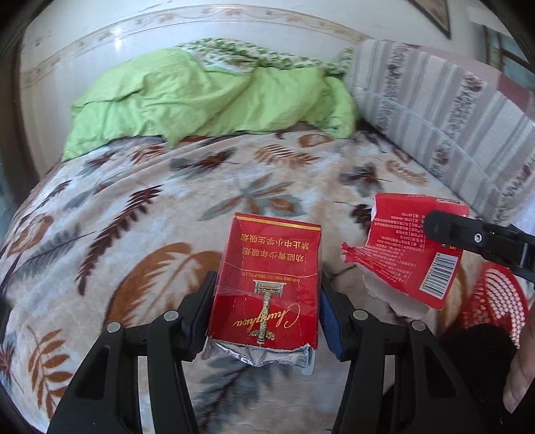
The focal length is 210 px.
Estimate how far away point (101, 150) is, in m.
0.463
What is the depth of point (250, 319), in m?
0.089
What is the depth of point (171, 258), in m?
0.217
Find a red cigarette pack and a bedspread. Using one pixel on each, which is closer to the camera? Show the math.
Red cigarette pack: pixel (267, 276), depth ≈ 10.2 cm
Bedspread: pixel (133, 207), depth ≈ 28.2 cm
Depths: 10.2 < 28.2
Answer: red cigarette pack
